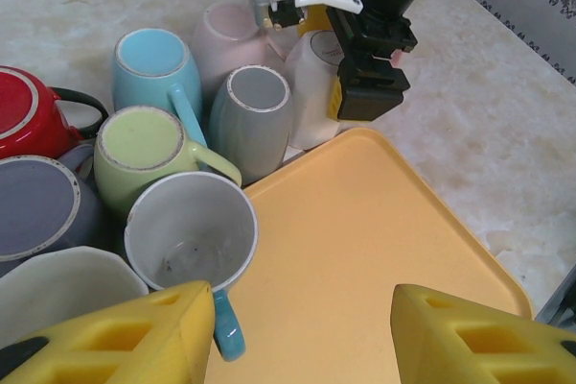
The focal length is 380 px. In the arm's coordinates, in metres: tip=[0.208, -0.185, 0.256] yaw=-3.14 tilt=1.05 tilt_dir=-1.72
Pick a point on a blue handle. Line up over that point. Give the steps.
Blue handle: pixel (228, 328)
Going straight down, the gripper lands at: (224, 372)
Gap right in the image ≈ -0.007 m
Gap up in the image ≈ 0.019 m
Image right, in the arm's axes = (cos(yaw), sin(yaw)) = (cos(-3.14), sin(-3.14)) = (-1.000, -0.002)
Image up, in the arm's axes = (-sin(yaw), cos(yaw)) = (0.002, -1.000)
Move = gap right × image right + gap up × image up = -0.007 × (-1.000, -0.002) + 0.019 × (0.002, -1.000) = (0.007, -0.019) m
Target = tip + move = (0.208, -0.185) + (0.007, -0.019) = (0.215, -0.204) m
Distance to move = √(0.007² + (-0.019)²) = 0.02025 m
Already lined up (within 0.02 m)? 0.02025 ≥ 0.02, so no
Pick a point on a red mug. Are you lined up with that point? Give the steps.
Red mug: pixel (24, 117)
Going straight down, the gripper lands at: (224, 372)
Gap right in the image ≈ -0.169 m
Gap up in the image ≈ 0.152 m
Image right, in the arm's axes = (cos(yaw), sin(yaw)) = (cos(-3.14), sin(-3.14)) = (-1.000, -0.002)
Image up, in the arm's axes = (-sin(yaw), cos(yaw)) = (0.002, -1.000)
Move = gap right × image right + gap up × image up = -0.169 × (-1.000, -0.002) + 0.152 × (0.002, -1.000) = (0.169, -0.152) m
Target = tip + move = (0.208, -0.185) + (0.169, -0.152) = (0.377, -0.337) m
Distance to move = √(0.169² + (-0.152)²) = 0.227 m
Lined up (within 0.02 m)? 0.227 ≥ 0.02, so no
